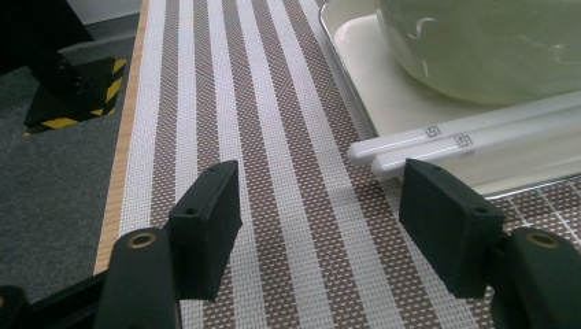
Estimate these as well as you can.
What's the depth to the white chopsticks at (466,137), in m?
0.095 metres
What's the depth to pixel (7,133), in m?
1.136 metres
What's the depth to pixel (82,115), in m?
1.113 metres
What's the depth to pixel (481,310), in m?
0.099 metres
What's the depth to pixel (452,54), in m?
0.106 metres
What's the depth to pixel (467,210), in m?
0.066 metres
